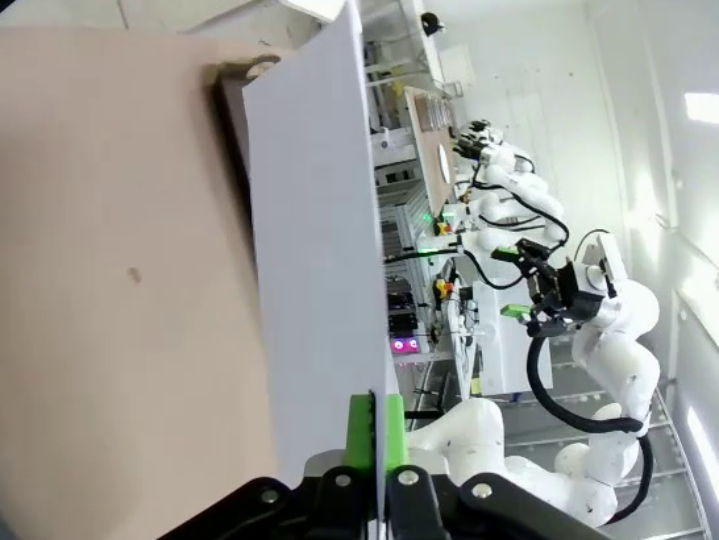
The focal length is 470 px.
The spot at pixel (x=498, y=177) sits 2.10 m from the camera.
The spot at pixel (x=603, y=79) lies at roughly 4.27 m from the camera.
The distance between the lens and the spot at pixel (x=439, y=243) is 2.24 m.
